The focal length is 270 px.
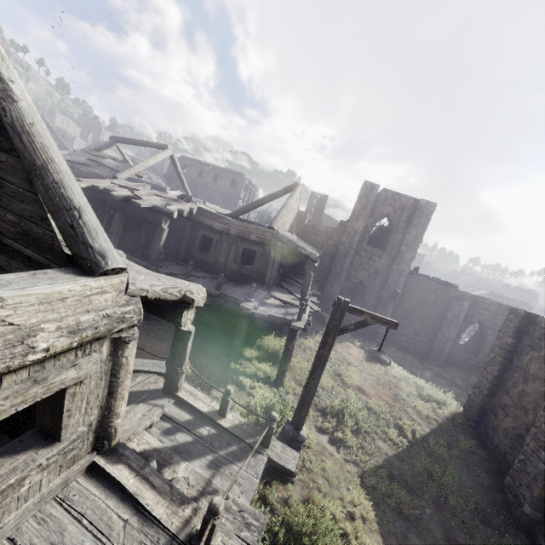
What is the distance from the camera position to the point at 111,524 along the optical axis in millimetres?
3572

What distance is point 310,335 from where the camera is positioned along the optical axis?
17562 millimetres

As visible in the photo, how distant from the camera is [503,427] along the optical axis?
11070 millimetres

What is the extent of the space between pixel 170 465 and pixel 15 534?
2069 mm

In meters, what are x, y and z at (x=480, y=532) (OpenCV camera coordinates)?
(6.06, 7.57, 7.93)

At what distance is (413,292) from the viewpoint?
22.9 meters

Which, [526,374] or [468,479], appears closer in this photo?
[468,479]

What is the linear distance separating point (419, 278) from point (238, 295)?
1733 centimetres

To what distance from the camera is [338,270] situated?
2338 centimetres

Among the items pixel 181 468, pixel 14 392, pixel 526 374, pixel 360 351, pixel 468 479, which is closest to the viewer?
pixel 14 392

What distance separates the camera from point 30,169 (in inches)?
132

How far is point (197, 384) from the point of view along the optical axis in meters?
8.84

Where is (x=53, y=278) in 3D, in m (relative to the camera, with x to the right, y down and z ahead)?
(-2.28, 0.06, 2.83)

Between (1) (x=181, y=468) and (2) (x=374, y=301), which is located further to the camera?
(2) (x=374, y=301)

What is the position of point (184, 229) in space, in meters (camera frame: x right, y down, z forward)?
(-4.65, -2.27, 14.38)

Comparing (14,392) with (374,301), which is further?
(374,301)

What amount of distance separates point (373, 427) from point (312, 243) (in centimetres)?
1558

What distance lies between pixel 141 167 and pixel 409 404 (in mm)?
19376

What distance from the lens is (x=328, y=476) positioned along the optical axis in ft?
24.6

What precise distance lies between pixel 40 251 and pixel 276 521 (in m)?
6.61

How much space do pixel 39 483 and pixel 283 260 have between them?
14944 millimetres

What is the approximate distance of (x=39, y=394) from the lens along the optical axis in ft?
9.18

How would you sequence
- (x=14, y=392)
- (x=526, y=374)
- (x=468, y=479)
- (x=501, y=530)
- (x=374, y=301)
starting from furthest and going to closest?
(x=374, y=301), (x=526, y=374), (x=468, y=479), (x=501, y=530), (x=14, y=392)
